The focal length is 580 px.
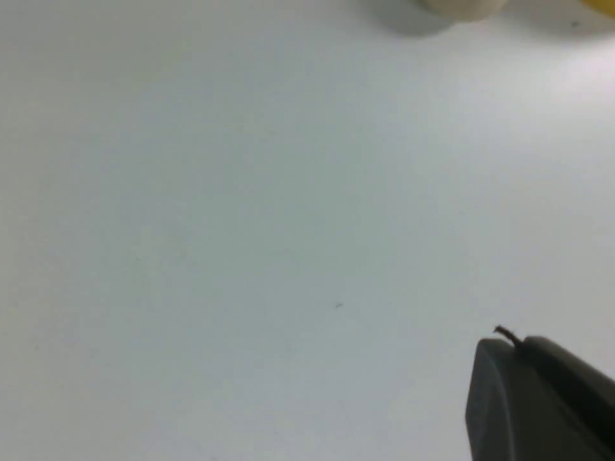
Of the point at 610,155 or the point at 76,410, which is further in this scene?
the point at 610,155

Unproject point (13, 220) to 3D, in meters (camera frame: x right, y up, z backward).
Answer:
(-0.109, 0.004, -0.212)

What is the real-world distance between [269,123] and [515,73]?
0.442 feet

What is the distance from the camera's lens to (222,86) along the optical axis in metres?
0.242

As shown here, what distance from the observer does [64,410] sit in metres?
0.218

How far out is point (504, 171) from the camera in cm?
29.4

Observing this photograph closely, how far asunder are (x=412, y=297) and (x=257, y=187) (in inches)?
3.58

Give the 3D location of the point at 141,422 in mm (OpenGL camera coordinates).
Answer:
(-66, -76, -228)

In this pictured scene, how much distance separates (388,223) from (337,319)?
0.051 m

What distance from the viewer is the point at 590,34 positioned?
1.042 feet

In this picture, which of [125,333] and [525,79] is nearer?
[125,333]

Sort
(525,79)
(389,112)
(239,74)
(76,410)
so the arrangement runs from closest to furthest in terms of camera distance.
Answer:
(76,410), (239,74), (389,112), (525,79)

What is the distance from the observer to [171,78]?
234 mm

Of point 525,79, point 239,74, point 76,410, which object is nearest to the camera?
point 76,410

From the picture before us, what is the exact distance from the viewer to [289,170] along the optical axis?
252 mm

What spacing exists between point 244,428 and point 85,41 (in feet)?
0.554

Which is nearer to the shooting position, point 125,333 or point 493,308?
point 125,333

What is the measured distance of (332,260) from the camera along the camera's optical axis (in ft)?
0.850

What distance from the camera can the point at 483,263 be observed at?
0.289 m

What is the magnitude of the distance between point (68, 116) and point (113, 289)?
2.71 inches

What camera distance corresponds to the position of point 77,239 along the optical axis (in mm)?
220

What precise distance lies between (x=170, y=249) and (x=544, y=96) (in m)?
0.206

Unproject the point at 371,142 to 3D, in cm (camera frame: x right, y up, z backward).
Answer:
(2.9, 4.0, -26.7)
